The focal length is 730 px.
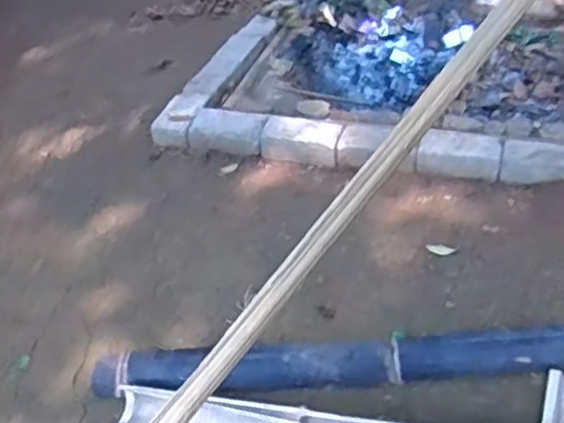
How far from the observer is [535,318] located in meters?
1.512

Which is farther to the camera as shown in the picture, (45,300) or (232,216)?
(232,216)

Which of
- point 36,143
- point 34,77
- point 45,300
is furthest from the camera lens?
point 34,77

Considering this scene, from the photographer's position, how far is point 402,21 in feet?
9.401

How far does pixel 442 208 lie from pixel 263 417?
2.690 ft

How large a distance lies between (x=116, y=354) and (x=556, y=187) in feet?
3.810

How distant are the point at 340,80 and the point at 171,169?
0.839 meters

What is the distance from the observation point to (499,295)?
158.2 cm

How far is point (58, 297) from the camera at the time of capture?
5.455ft

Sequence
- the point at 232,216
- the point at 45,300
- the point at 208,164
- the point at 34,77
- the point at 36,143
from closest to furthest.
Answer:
the point at 45,300, the point at 232,216, the point at 208,164, the point at 36,143, the point at 34,77

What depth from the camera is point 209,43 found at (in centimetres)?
284.3

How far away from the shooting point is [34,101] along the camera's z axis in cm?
254.0

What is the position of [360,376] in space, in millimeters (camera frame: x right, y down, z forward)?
(151, 317, 1386)

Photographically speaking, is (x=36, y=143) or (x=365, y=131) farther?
(x=36, y=143)

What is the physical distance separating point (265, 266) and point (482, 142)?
72.8cm

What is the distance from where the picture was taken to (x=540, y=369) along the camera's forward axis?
4.484 feet

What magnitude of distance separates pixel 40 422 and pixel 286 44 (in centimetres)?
169.0

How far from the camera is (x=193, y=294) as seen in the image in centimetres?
161.9

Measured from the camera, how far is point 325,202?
6.410 feet

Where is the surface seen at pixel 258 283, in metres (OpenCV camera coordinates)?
(-0.053, 0.164, 1.657)

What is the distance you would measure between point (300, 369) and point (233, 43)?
1526mm

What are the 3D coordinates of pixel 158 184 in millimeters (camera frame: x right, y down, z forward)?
(-340, -74, 2020)

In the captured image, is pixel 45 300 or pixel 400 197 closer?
pixel 45 300
